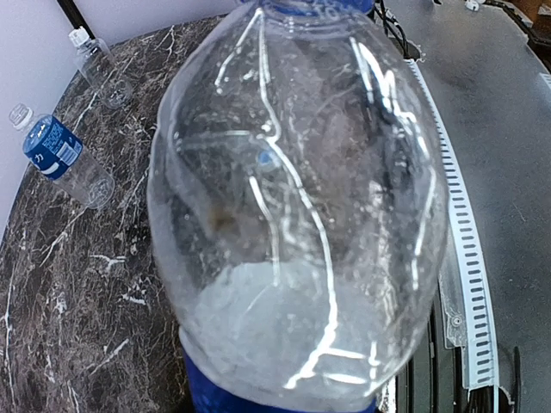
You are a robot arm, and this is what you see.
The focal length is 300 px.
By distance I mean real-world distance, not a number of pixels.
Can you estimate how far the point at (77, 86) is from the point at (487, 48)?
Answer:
Estimated: 99.2 centimeters.
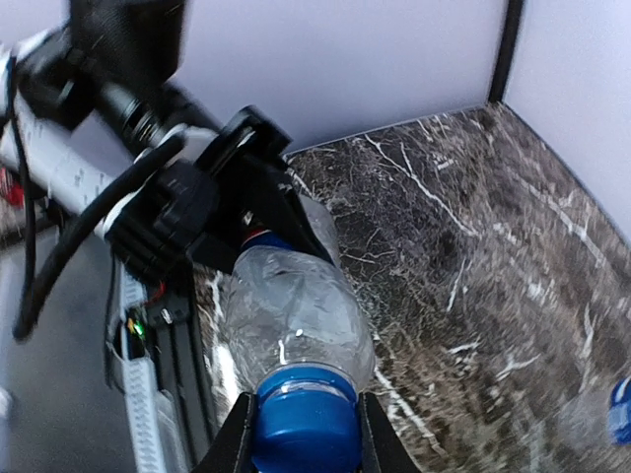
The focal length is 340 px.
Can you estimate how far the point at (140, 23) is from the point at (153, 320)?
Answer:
Estimated: 41.2 centimeters.
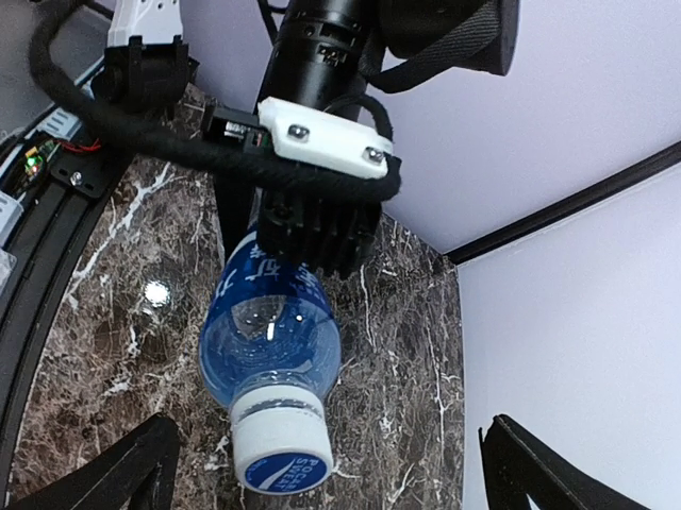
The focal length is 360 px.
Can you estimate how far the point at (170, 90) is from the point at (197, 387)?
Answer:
Estimated: 30.1 centimeters.
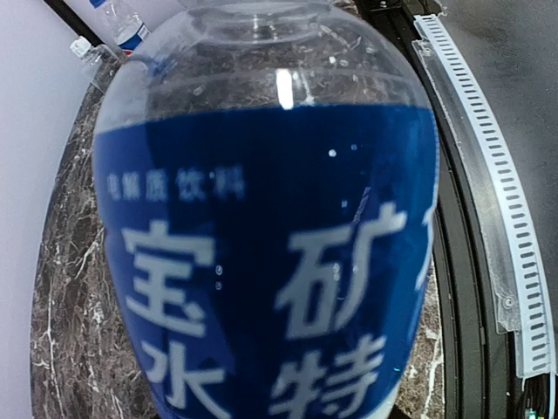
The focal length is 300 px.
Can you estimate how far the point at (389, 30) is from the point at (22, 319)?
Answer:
Estimated: 88.2 centimeters.
